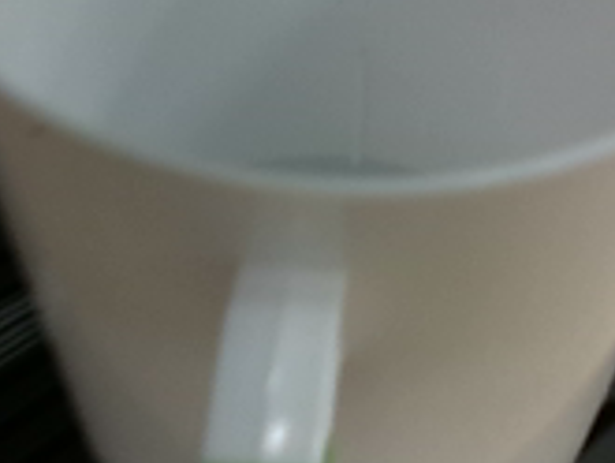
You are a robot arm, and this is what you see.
Input: what depth is the spot at (613, 412) at
[a] 16 cm
[b] 9 cm
Output: [a]
Input: Tell me if the spot at (281, 431) is farther away than the spot at (341, 151).
[a] No
[b] Yes
Output: [a]
Input: Now find how far the spot at (281, 431) is from the spot at (613, 412).
[a] 5 cm
[b] 10 cm
Output: [b]
Input: How long would a straight line from the spot at (5, 382) to the spot at (95, 378) be?
[a] 5 cm
[b] 9 cm
Output: [a]
Input: What's the distance to the spot at (5, 382) from the camera position?
[a] 34 cm
[b] 16 cm
Output: [b]
Input: how far is it the spot at (341, 151) to the spot at (128, 214)
[a] 9 cm
[b] 13 cm
Output: [a]
Input: Quick sanity check: the spot at (128, 214) more than 4 cm out from the camera?
[a] Yes
[b] No
Output: [a]
Input: Estimate the camera's range to the spot at (95, 378).
[a] 11 cm
[b] 5 cm
[c] 23 cm
[d] 49 cm
Output: [a]
